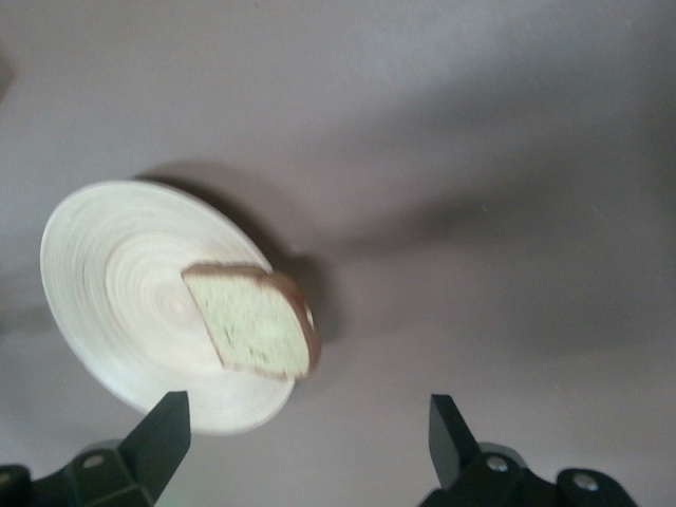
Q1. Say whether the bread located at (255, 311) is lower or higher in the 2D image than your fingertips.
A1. higher

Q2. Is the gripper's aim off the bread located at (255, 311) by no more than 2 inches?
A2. no

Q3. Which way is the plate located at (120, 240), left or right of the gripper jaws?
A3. left

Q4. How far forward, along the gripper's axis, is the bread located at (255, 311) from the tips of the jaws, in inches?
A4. 8.2 inches

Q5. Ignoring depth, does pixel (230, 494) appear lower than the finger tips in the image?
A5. yes

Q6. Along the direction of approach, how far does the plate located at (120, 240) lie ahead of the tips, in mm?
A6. 266 millimeters

